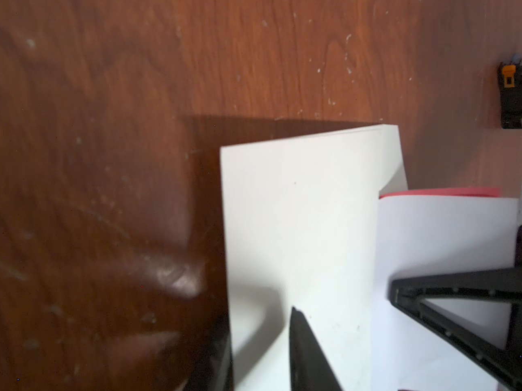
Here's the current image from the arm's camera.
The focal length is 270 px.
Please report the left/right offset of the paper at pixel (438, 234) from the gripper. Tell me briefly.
From here, 3.9 inches to the right.
